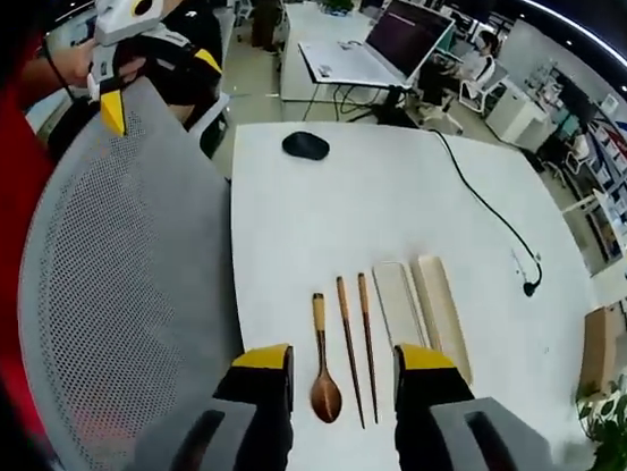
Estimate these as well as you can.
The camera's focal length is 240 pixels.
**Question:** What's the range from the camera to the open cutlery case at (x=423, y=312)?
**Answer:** Estimated at 13.5 in.

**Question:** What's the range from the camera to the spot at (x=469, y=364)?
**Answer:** Estimated at 11.0 in.

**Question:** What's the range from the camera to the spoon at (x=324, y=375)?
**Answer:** Estimated at 11.1 in.

